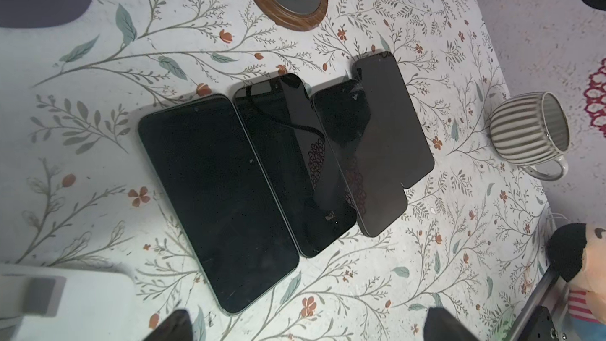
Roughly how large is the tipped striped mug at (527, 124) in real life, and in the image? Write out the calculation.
Real size ≈ 12.5 cm
Edge pixels: (526, 93), (531, 175)
Size in the image = √((531 − 526)² + (175 − 93)²) = 82 px
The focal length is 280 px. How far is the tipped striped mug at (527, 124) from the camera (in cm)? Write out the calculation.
Distance from the camera = focal length × real size ÷ size in the image = 280 × 12.5 ÷ 82 = 42.7 cm
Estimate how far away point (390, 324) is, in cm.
27.9
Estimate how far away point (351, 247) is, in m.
0.272
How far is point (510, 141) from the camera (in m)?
0.412
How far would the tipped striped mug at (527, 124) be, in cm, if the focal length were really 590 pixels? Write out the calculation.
Distance from the camera = focal length × real size ÷ size in the image = 590 × 12.5 ÷ 82 = 89.9 cm
